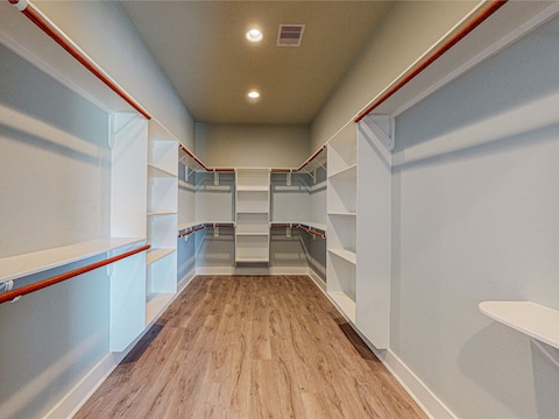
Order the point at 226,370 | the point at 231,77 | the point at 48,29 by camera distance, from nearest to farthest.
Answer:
the point at 48,29
the point at 226,370
the point at 231,77

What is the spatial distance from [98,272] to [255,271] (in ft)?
10.5

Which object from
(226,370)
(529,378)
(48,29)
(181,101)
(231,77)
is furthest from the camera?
(181,101)

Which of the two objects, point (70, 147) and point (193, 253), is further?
point (193, 253)

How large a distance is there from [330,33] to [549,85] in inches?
69.1

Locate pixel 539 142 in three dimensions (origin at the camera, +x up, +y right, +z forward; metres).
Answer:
(0.24, 0.91, 1.08)

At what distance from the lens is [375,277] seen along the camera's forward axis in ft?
6.77

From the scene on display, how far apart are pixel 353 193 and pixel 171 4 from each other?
7.10 ft

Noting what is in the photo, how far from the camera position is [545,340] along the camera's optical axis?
2.70 ft

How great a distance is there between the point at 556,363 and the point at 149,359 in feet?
7.29

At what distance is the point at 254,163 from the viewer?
481 cm

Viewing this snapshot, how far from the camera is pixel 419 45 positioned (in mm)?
1767

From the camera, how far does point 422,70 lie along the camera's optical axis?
1.37m

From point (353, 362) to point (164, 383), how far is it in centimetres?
133

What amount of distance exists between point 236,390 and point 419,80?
2071 mm

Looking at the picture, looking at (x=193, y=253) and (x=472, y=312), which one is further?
(x=193, y=253)

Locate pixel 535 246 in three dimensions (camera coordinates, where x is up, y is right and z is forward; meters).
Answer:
(-0.13, 0.91, 1.10)

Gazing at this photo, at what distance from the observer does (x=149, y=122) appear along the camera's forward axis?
196 centimetres

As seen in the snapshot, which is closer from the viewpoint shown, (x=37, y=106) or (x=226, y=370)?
(x=37, y=106)

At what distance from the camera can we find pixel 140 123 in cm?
187

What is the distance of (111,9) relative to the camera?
187 centimetres

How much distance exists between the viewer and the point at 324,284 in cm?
389

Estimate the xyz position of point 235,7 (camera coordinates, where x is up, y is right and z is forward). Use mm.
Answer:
(1474, -329, 2056)
